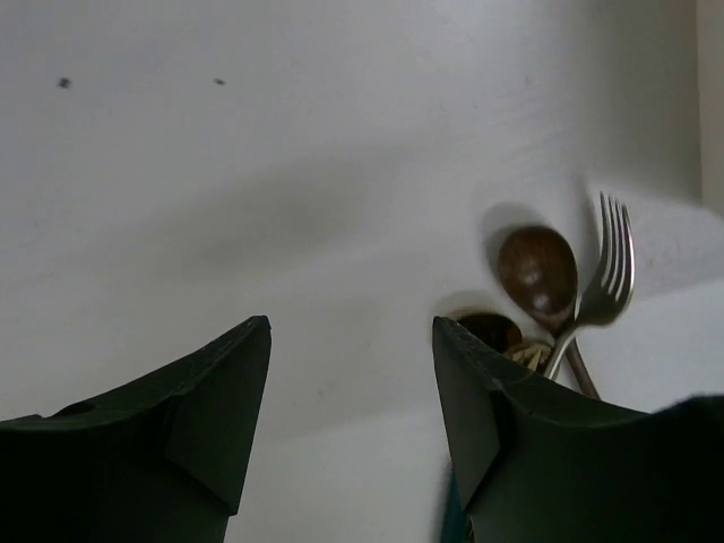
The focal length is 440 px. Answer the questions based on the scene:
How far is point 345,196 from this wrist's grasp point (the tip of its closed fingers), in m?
0.072

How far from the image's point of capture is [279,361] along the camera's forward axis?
0.234 meters

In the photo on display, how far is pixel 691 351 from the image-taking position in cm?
21.7

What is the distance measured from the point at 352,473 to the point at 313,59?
0.724 ft

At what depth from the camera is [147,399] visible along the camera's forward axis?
8.0 centimetres

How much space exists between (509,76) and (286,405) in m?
0.195

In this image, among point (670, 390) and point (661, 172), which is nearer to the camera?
point (661, 172)

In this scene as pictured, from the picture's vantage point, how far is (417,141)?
0.188m

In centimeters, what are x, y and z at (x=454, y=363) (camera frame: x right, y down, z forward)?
(2.2, 2.1, 10.9)

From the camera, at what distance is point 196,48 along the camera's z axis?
0.179m

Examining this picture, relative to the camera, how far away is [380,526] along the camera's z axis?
27.6 centimetres

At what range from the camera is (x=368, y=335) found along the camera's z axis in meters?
0.224

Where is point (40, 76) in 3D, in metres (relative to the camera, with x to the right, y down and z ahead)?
(-0.139, -0.086, 0.187)

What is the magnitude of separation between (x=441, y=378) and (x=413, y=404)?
0.119 m

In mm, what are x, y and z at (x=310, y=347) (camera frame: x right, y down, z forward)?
(-28, 36, 229)

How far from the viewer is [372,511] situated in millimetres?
272

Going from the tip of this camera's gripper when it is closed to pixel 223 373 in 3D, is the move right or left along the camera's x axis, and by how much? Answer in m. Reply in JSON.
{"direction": "left", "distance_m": 0.026}

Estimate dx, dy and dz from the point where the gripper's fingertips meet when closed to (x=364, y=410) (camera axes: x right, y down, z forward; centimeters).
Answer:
(0.6, 5.6, 9.3)

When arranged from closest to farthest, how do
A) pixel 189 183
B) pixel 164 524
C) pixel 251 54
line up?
pixel 164 524 → pixel 251 54 → pixel 189 183

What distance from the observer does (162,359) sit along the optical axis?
0.238 metres

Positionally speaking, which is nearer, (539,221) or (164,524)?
(164,524)

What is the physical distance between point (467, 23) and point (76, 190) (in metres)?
0.188

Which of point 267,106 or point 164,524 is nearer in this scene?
point 164,524

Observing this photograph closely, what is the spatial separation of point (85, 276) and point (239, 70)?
13.0cm

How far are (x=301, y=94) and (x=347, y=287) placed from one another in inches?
3.50

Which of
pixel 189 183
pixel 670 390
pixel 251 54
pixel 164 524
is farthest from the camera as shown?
pixel 670 390

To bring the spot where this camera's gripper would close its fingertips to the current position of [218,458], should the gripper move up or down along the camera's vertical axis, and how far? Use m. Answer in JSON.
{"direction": "down", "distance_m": 0.024}
